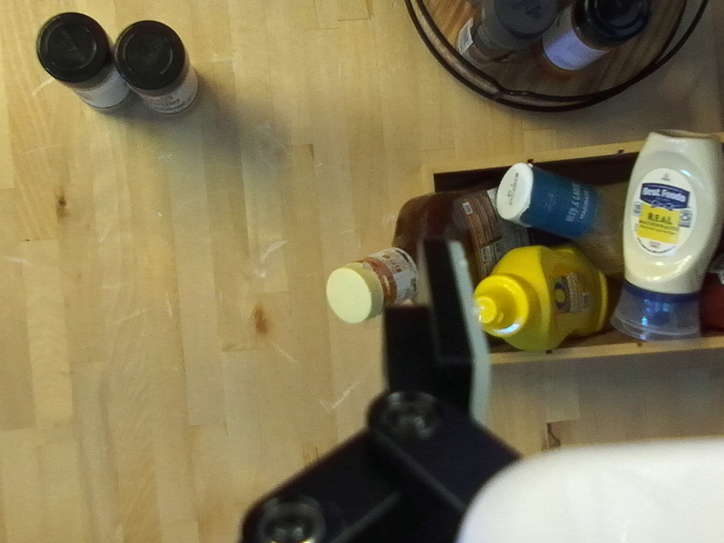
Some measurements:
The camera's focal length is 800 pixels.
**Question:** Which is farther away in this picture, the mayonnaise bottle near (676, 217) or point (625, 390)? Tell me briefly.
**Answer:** Farther: point (625, 390)

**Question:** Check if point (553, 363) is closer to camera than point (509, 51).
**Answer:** Nope.

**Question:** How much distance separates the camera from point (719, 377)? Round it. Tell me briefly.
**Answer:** 66 cm, roughly.

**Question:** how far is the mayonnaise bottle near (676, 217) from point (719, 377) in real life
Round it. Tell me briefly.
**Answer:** Close to 21 cm.

